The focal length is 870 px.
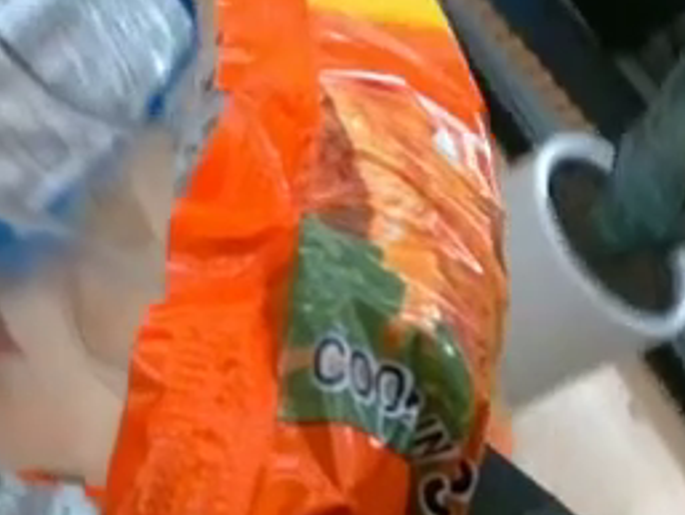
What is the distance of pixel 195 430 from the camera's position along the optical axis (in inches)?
2.58

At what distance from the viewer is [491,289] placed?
8.0 cm

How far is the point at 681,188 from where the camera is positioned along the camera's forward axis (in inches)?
13.28

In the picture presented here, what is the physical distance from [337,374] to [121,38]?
0.852 feet

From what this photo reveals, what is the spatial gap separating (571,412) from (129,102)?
0.825ft

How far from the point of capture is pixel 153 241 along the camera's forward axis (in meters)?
0.318

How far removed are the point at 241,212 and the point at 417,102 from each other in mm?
22

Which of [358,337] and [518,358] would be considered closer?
[358,337]

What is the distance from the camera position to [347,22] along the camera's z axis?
0.298 feet

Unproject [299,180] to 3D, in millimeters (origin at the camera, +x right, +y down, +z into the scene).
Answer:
(-4, -7, 77)

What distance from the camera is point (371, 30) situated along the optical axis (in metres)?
0.091

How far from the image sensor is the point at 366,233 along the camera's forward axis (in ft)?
0.245

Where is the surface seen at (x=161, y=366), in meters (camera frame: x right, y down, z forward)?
(-0.015, 0.009, 0.069)

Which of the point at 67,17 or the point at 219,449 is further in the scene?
the point at 67,17

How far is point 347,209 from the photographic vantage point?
0.076 m

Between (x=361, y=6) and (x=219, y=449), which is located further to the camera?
(x=361, y=6)

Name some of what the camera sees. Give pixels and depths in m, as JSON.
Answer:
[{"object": "orange packet", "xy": [321, 321], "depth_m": 0.069}]
